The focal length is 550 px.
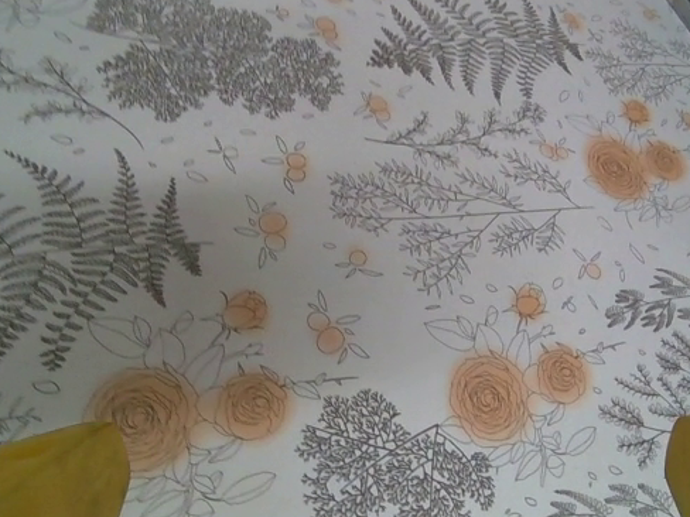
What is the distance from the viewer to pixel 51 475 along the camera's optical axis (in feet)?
0.258

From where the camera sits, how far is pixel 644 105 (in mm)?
355

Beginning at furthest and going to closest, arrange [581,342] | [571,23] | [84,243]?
1. [571,23]
2. [581,342]
3. [84,243]

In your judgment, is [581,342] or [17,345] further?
[581,342]

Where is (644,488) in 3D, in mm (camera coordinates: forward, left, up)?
(249, -140, -108)

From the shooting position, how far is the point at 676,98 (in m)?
0.367

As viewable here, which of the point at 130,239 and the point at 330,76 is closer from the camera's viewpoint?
the point at 130,239

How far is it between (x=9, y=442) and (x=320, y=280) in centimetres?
13.2

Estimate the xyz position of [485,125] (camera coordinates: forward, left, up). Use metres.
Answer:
(0.315, -0.083, 0.078)

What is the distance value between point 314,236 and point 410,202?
0.055 meters

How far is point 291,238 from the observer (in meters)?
0.260

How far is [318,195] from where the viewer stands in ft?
0.893

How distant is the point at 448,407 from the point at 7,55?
0.853 feet

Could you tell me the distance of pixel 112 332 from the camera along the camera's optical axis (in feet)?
0.744

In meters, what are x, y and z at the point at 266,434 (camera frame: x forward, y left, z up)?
(0.224, 0.031, -0.070)

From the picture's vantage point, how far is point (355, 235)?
268 mm

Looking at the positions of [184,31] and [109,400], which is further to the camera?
[184,31]

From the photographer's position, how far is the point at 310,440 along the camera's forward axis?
22.7 cm

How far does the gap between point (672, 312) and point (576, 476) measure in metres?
0.114

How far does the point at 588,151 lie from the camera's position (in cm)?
32.6

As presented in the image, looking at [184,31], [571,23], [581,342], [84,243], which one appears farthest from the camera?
[571,23]

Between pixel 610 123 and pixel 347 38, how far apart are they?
176 mm

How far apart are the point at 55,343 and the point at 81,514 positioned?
0.153 m
